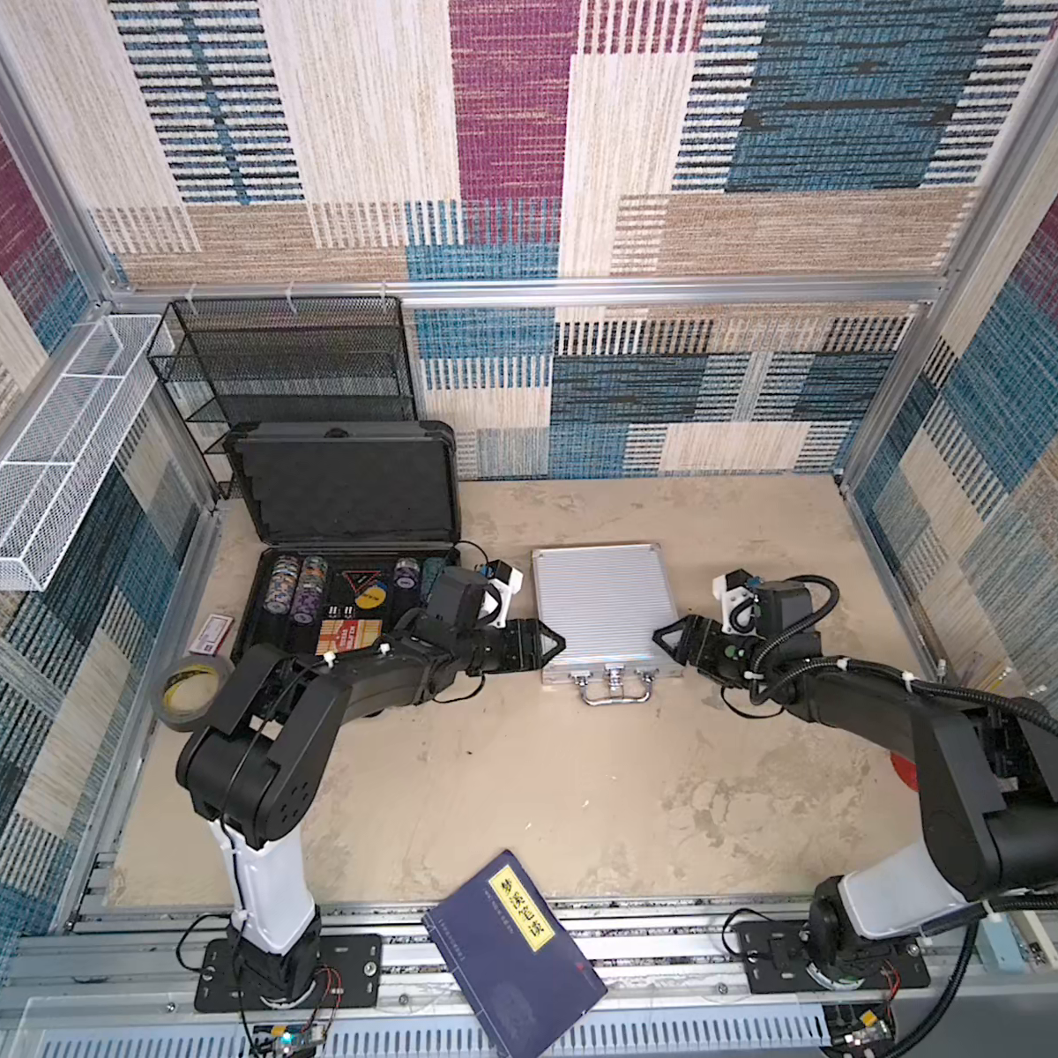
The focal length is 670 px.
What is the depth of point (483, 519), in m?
1.183
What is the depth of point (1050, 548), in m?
0.811
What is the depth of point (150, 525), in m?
1.083
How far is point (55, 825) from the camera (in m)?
0.833
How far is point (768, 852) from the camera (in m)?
0.832
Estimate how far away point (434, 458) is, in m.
0.953
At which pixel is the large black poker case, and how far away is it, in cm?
(351, 525), 106.9 cm
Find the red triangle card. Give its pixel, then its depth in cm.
(359, 579), 107.5 cm
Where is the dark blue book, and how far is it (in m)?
(510, 959), 0.756 m
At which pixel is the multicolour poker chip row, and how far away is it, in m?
(295, 582), 1.052 m
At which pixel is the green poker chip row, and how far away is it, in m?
(433, 574), 1.054 m
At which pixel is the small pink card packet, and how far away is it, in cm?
(213, 630), 102.7 cm
